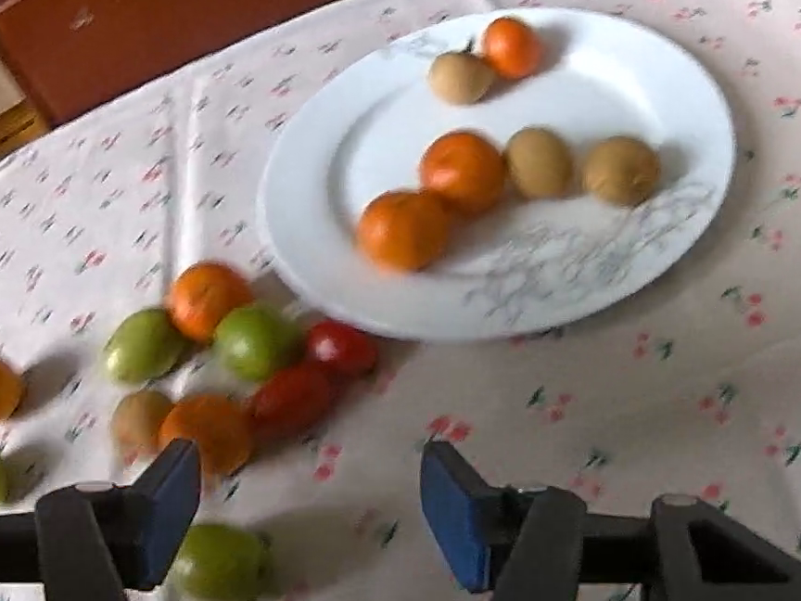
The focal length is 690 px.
> For a 2 in opening, is the orange at (463, 170) narrow enough? Write 1 for yes and 0 for no.
1
> Camera distance of the plate? [inches]
The camera is 9.2 in from the plate.
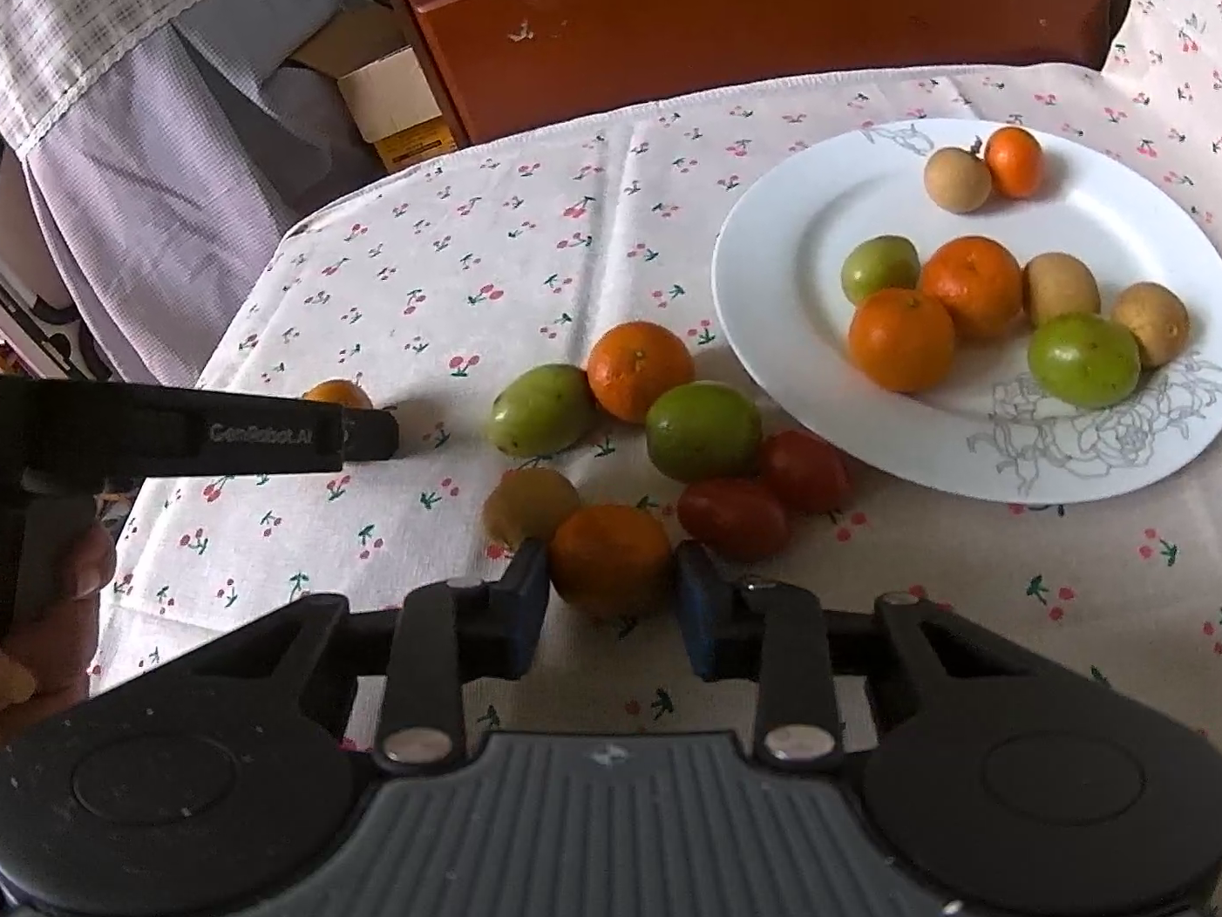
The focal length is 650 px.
> For a 3 in opening, is the green fruit at (701, 427) narrow enough? Write 1 for yes and 0 for no.
1
> Camera distance of the orange at (899, 333)? [inches]
The camera is 6.6 in from the orange at (899, 333).
